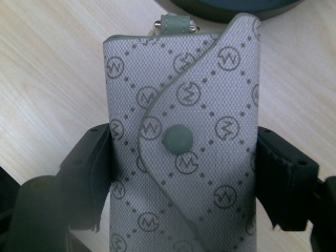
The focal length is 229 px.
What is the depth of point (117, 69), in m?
0.081
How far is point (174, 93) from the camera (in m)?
0.075
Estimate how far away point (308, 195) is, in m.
0.066
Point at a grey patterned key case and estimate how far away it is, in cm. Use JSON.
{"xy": [185, 142], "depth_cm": 7.6}
